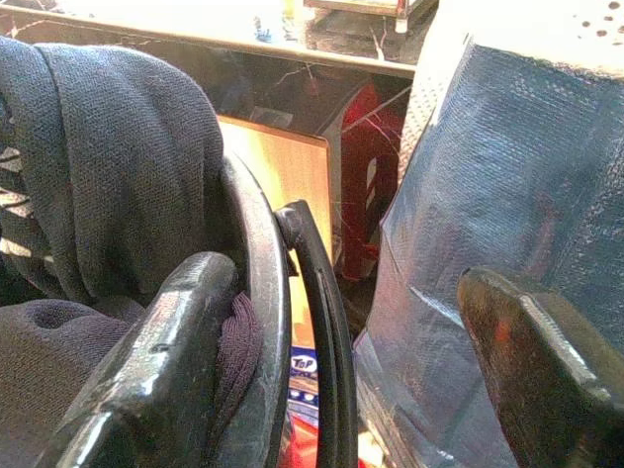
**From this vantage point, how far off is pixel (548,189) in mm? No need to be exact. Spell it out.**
Two hundred forty-four millimetres

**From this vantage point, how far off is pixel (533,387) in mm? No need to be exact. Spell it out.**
Seventy millimetres

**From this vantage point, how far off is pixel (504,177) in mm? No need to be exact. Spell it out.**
Two hundred sixty-two millimetres

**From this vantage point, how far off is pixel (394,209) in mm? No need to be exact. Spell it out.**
Four hundred forty-one millimetres

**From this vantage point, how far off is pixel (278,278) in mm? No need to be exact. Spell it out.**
One hundred five millimetres

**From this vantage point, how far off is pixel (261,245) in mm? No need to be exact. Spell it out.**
One hundred seventeen millimetres

